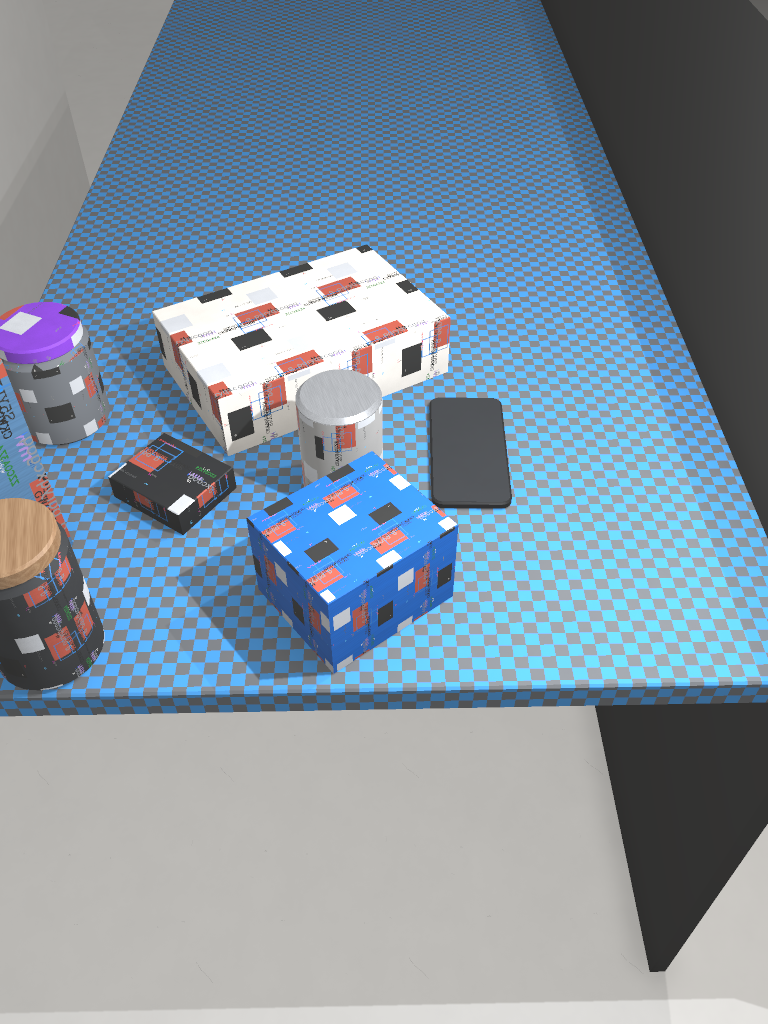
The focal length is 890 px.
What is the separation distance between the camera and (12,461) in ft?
2.275

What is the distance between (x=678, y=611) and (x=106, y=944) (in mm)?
910

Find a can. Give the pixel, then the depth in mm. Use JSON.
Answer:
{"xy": [337, 421], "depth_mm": 733}

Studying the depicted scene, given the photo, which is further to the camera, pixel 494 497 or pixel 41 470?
pixel 494 497

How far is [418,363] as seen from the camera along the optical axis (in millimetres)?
921

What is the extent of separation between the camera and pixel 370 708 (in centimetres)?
70.0

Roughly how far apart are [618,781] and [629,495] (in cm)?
63.5

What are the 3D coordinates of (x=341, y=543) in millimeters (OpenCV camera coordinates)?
(-32, 24, 666)

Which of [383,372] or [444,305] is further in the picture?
[444,305]

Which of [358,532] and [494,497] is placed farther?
[494,497]

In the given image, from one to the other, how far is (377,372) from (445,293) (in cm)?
21.5

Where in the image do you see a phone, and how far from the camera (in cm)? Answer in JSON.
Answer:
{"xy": [468, 454], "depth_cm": 85.2}

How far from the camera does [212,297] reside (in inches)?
36.63

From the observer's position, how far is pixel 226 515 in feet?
2.657

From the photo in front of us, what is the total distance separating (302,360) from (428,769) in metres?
0.752

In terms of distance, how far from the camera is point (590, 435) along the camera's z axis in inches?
34.70

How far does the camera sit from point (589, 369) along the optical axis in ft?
3.133

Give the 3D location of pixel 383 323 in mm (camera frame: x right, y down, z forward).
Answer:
(-1, -190, 896)

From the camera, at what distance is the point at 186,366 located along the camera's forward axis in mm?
873
